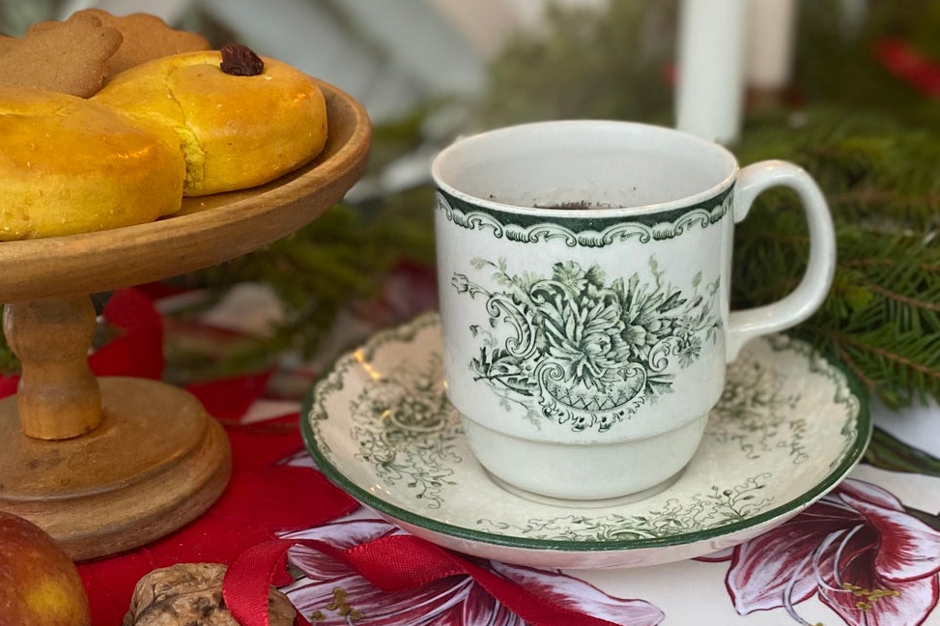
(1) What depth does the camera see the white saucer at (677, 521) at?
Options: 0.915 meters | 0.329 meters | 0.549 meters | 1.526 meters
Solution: 0.549 meters
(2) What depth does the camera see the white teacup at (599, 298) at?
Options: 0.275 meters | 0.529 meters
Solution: 0.529 meters
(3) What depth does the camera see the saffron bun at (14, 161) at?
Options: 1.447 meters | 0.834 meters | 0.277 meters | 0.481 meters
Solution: 0.481 meters
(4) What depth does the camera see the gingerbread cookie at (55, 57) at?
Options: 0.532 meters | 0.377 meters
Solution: 0.532 meters
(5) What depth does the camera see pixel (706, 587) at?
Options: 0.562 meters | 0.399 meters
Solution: 0.562 meters
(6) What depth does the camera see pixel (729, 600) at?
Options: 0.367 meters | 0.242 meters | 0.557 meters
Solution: 0.557 meters
